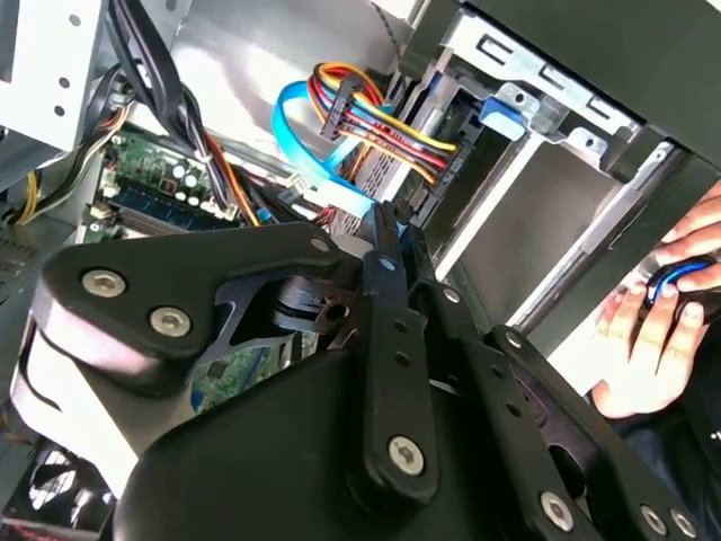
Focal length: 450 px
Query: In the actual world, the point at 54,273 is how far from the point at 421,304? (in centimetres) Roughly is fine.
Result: Roughly 9 centimetres in a straight line.
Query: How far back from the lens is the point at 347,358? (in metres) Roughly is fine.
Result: About 0.09 metres.
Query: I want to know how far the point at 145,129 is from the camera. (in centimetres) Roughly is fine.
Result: The depth is 30 centimetres.
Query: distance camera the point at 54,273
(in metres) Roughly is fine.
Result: Depth: 0.07 metres.
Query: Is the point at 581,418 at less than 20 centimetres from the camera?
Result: yes
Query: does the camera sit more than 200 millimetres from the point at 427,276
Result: no
